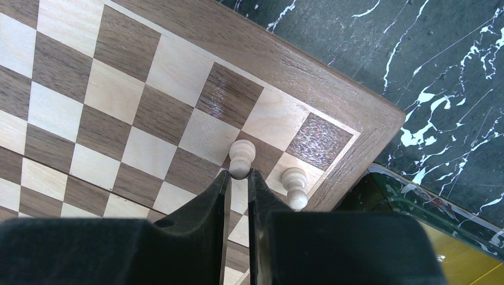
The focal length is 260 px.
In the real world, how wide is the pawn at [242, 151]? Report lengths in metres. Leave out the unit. 0.014
